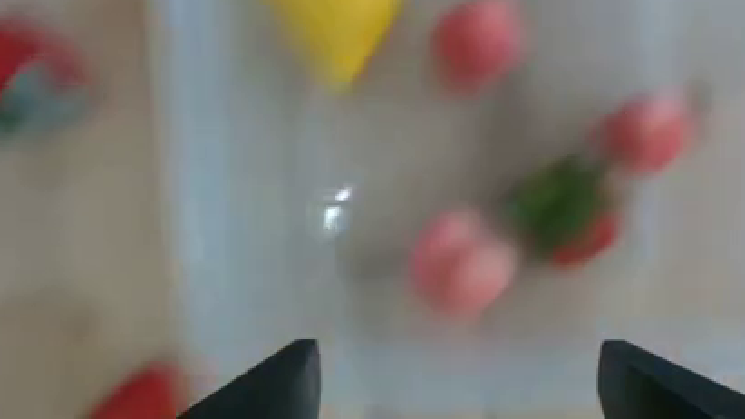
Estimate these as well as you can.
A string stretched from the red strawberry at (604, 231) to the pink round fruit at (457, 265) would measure 2.3 inches.
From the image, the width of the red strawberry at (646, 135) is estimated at 1.4 inches.
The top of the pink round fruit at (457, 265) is 1.0 inches above the work surface.
